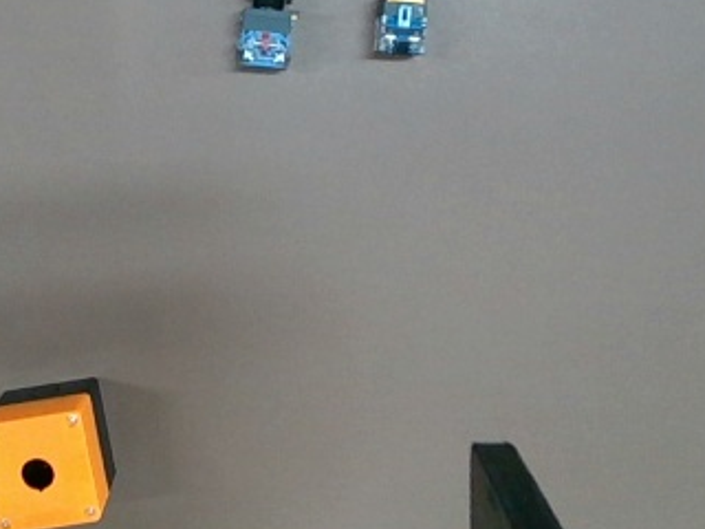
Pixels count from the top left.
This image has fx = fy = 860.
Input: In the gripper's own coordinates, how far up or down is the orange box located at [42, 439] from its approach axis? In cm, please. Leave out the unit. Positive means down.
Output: +17.6
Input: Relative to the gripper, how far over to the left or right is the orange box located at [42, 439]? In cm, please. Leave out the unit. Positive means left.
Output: +14.0
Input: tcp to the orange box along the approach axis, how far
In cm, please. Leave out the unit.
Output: 38.1
